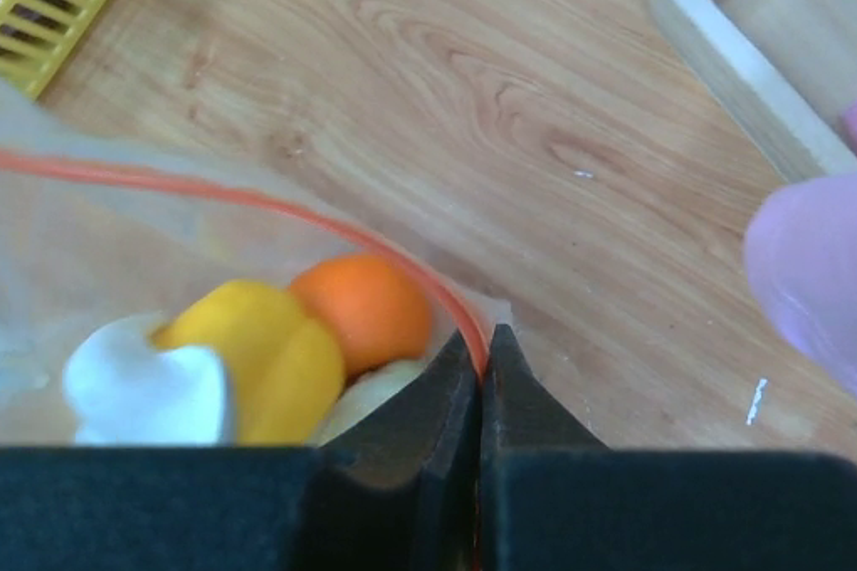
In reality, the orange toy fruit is 4 cm wide.
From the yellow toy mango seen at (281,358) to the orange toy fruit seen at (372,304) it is 4 cm.
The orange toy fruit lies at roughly 26 cm from the camera.
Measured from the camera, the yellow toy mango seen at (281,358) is 23 cm away.
